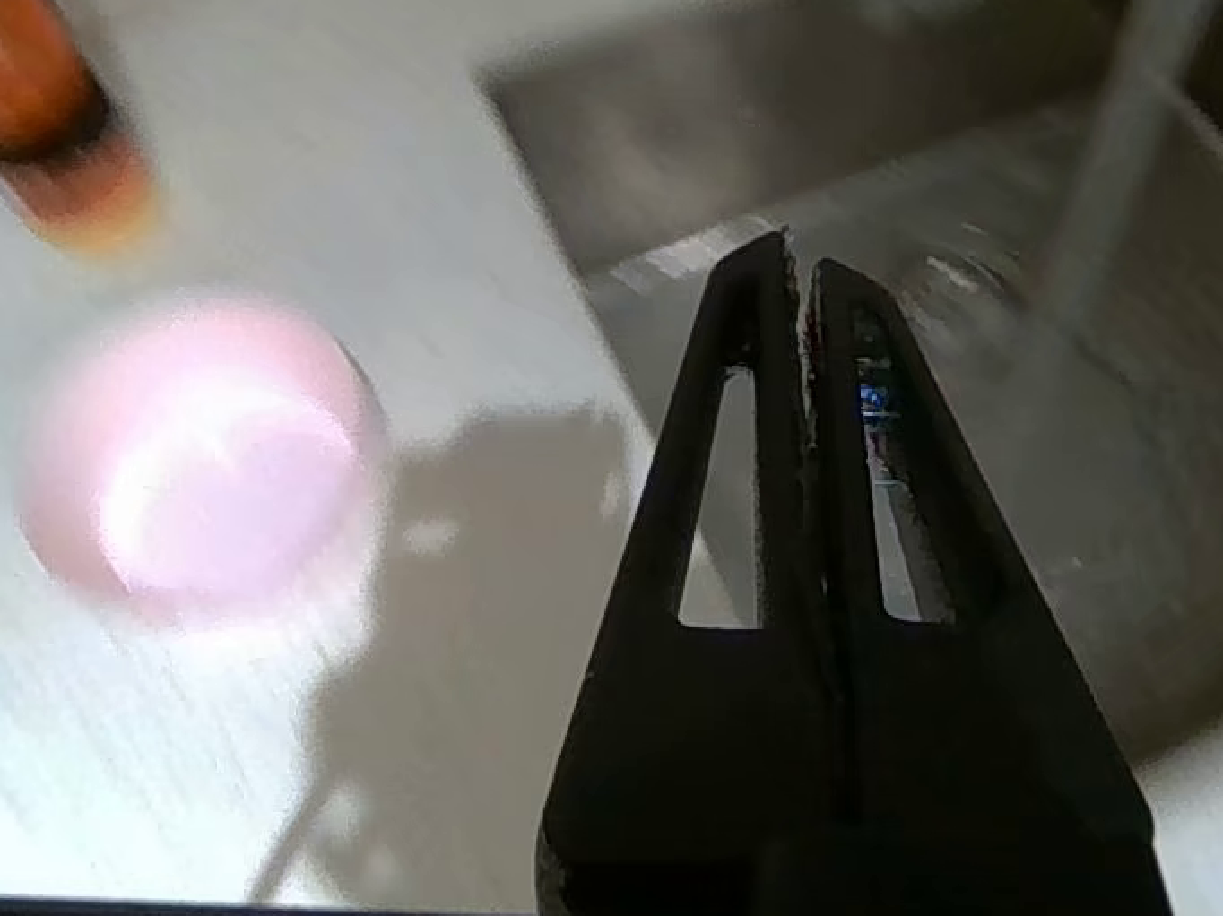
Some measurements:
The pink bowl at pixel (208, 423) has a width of 12.4 cm.
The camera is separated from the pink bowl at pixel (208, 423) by 45.9 cm.
